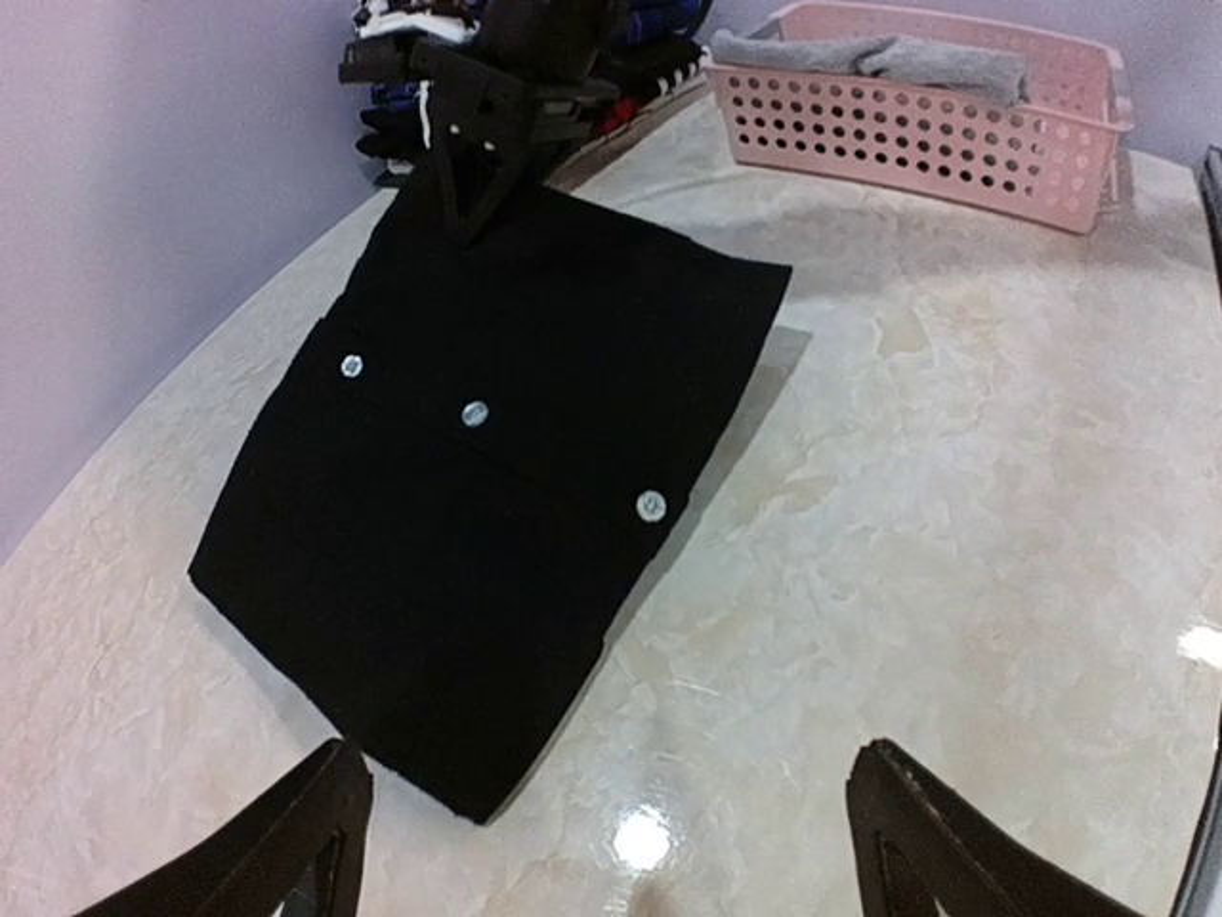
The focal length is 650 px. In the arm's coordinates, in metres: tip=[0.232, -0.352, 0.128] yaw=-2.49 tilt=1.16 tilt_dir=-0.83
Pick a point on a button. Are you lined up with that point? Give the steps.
Button: at (652, 505)
Spot straight below the gripper: (686, 853)
Gap right in the picture: about -0.004 m
Gap up in the picture: about 0.130 m
Picture right, in the arm's axes = (cos(yaw), sin(yaw)) = (cos(-2.49), sin(-2.49)) = (-0.795, -0.606)
Picture up, in the arm's axes = (-sin(yaw), cos(yaw)) = (0.606, -0.795)
Move = gap right * picture right + gap up * picture up = -0.004 * (-0.795, -0.606) + 0.130 * (0.606, -0.795) = (0.082, -0.101) m
Target = tip + move = (0.232, -0.352) + (0.082, -0.101) = (0.314, -0.453) m
Length of the move = sqrt(0.082^2 + (-0.101)^2) = 0.130 m
Lined up (within 0.02 m)? 0.130 >= 0.02, so no
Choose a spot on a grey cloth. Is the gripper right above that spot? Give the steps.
Grey cloth: at (919, 62)
Spot straight below the gripper: (686, 853)
Gap right in the picture: about 0.182 m
Gap up in the picture: about 0.347 m
Picture right, in the arm's axes = (cos(yaw), sin(yaw)) = (cos(-2.49), sin(-2.49)) = (-0.795, -0.606)
Picture up, in the arm's axes = (-sin(yaw), cos(yaw)) = (0.606, -0.795)
Move = gap right * picture right + gap up * picture up = 0.182 * (-0.795, -0.606) + 0.347 * (0.606, -0.795) = (0.066, -0.386) m
Target = tip + move = (0.232, -0.352) + (0.066, -0.386) = (0.298, -0.738) m
Length of the move = sqrt(0.066^2 + (-0.386)^2) = 0.392 m
Lined up (within 0.02 m)? 0.392 >= 0.02, so no
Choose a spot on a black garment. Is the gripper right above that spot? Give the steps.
Black garment: at (430, 568)
Spot straight below the gripper: (686, 853)
Gap right in the picture: about -0.095 m
Gap up in the picture: about 0.109 m
Picture right, in the arm's axes = (cos(yaw), sin(yaw)) = (cos(-2.49), sin(-2.49)) = (-0.795, -0.606)
Picture up, in the arm's axes = (-sin(yaw), cos(yaw)) = (0.606, -0.795)
Move = gap right * picture right + gap up * picture up = -0.095 * (-0.795, -0.606) + 0.109 * (0.606, -0.795) = (0.142, -0.029) m
Target = tip + move = (0.232, -0.352) + (0.142, -0.029) = (0.374, -0.381) m
Length of the move = sqrt(0.142^2 + (-0.029)^2) = 0.145 m
Lined up (within 0.02 m)? 0.145 >= 0.02, so no
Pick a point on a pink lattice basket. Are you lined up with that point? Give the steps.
Pink lattice basket: at (1037, 161)
Spot straight below the gripper: (686, 853)
Gap right in the picture: about 0.252 m
Gap up in the picture: about 0.314 m
Picture right, in the arm's axes = (cos(yaw), sin(yaw)) = (cos(-2.49), sin(-2.49)) = (-0.795, -0.606)
Picture up, in the arm's axes = (-sin(yaw), cos(yaw)) = (0.606, -0.795)
Move = gap right * picture right + gap up * picture up = 0.252 * (-0.795, -0.606) + 0.314 * (0.606, -0.795) = (-0.010, -0.402) m
Target = tip + move = (0.232, -0.352) + (-0.010, -0.402) = (0.222, -0.754) m
Length of the move = sqrt((-0.010)^2 + (-0.402)^2) = 0.402 m
Lined up (within 0.02 m)? 0.402 >= 0.02, so no
